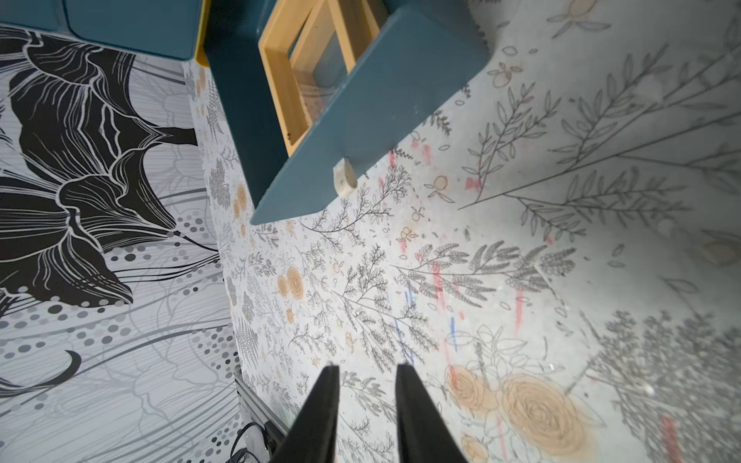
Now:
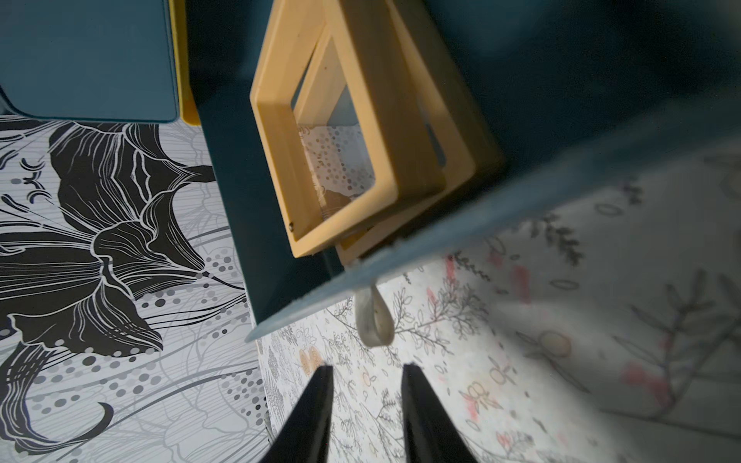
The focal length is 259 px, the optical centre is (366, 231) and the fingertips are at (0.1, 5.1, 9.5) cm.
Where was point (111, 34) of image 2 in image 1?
out of view
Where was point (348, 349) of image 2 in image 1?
[322, 251]
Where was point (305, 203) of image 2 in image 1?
[298, 122]
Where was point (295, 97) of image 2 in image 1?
[291, 48]
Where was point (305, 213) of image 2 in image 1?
[297, 129]
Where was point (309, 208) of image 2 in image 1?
[300, 126]
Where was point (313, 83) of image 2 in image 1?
[306, 38]
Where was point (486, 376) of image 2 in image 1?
[410, 220]
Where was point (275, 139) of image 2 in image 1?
[279, 77]
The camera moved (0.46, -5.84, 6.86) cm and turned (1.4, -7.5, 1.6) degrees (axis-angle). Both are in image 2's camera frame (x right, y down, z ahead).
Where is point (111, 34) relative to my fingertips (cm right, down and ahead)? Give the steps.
Match in image 1: out of view, so can't triangulate
Depth by eye: about 12.2 cm
Right of the camera: about -12.1 cm
Down from the camera: about -8.7 cm
Offset = (right, down, depth) - fingertips = (-12.1, -8.7, 12.2) - (0.1, 5.1, 9.5) = (-12.2, -13.8, 2.7) cm
Between the fingers? no
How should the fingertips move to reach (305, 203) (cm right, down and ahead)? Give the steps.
Match in image 1: (298, 122)
Lens distortion: small, but non-square pixels can throw off triangulation
Depth by eye: about 14.0 cm
Right of the camera = (x - centre x) * depth / focal length = (305 - 366) * 14.0 / 259 = -3.3 cm
Down from the camera = (y - centre y) * depth / focal length = (203 - 231) * 14.0 / 259 = -1.5 cm
Offset = (right, down, depth) - fingertips = (-3.3, -1.5, 14.0) - (0.1, 5.1, 9.5) = (-3.4, -6.6, 4.5) cm
Between the fingers? no
